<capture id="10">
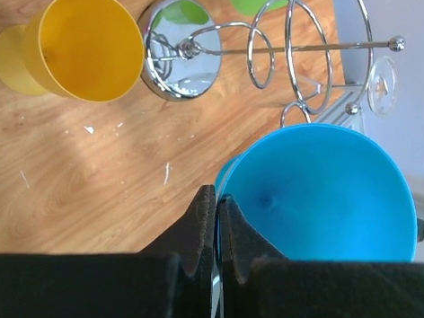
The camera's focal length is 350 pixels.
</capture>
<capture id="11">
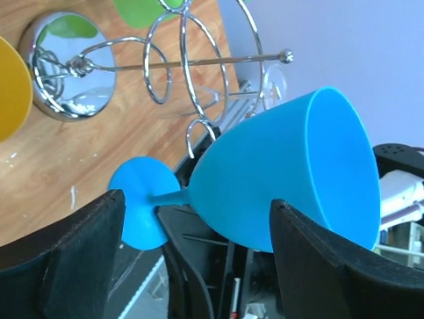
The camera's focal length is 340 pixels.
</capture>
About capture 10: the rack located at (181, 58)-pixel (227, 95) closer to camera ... rack located at (181, 58)
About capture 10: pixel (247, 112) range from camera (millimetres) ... 636
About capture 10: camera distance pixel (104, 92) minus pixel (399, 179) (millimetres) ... 158
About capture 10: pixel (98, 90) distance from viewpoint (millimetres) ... 300
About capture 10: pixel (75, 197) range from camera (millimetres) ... 444
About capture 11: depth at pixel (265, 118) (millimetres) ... 172
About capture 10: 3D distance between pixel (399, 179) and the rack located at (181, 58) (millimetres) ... 405
